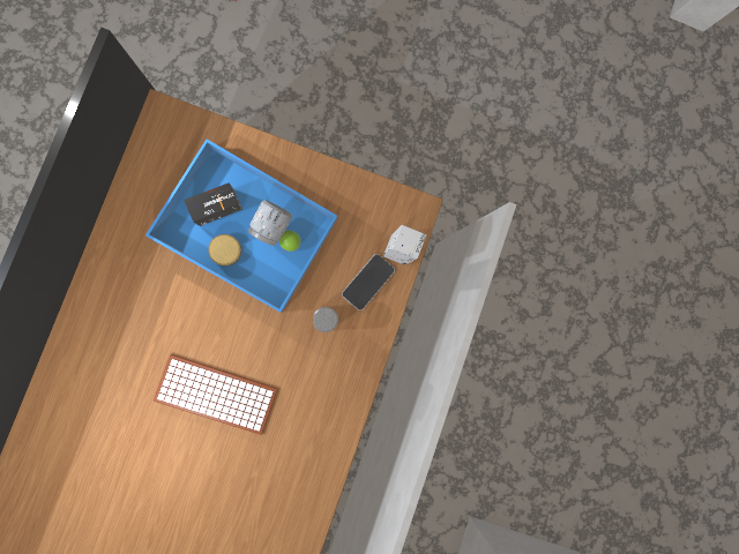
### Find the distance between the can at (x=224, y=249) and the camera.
1.43 meters, roughly.

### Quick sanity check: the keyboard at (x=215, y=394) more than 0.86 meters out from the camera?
Yes.

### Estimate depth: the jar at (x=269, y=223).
It's 1.36 meters away.

